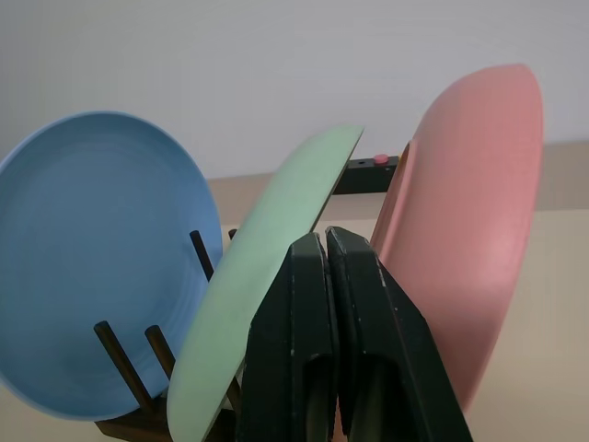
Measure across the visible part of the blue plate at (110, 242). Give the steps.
Physical size: about 19.9 cm
Endpoints: (110, 112), (110, 417)
Size in pixels = 417 - 112 = 305 px
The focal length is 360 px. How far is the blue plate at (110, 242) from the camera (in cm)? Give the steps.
Depth = focal length * physical size / size in pixels = 360 * 19.9 / 305 = 23.5 cm
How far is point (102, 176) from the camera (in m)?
0.254
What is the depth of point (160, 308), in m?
0.296
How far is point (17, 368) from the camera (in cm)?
19.3
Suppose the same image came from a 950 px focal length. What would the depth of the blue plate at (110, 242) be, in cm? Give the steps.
Depth = focal length * physical size / size in pixels = 950 * 19.9 / 305 = 62.0 cm
